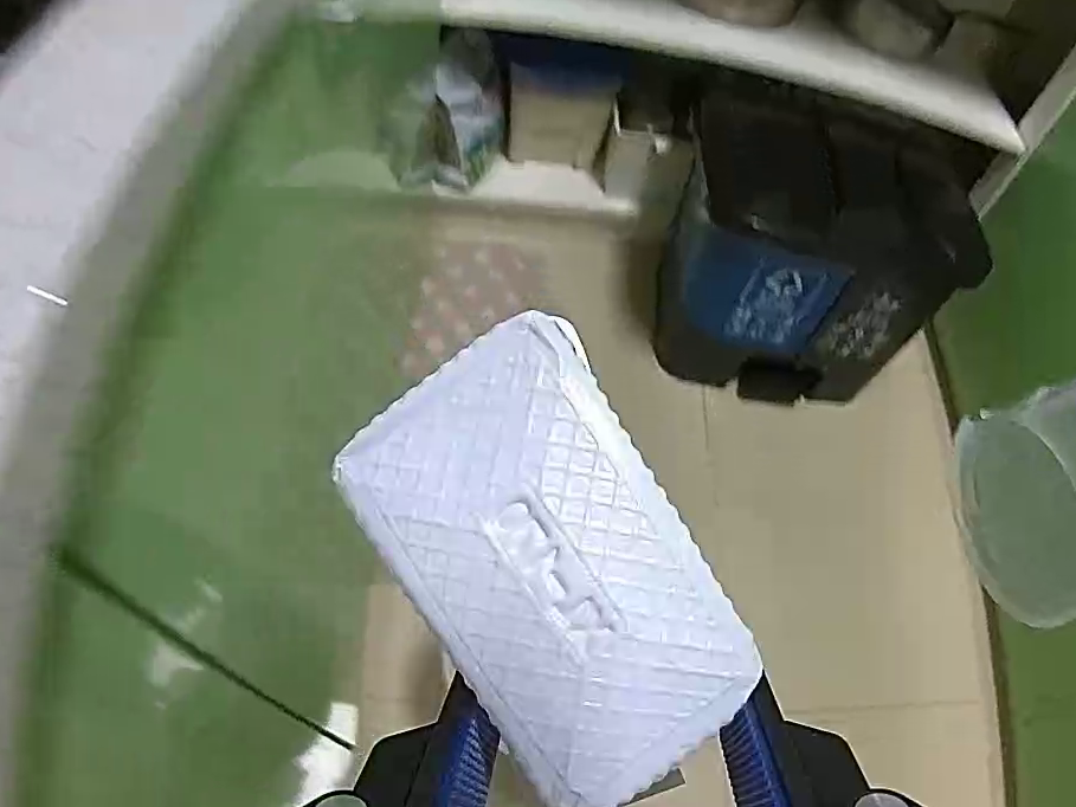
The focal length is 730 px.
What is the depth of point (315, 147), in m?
0.371
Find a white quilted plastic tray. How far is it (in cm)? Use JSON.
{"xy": [498, 488], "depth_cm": 9.5}
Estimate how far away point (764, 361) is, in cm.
106.3
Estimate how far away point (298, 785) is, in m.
0.483
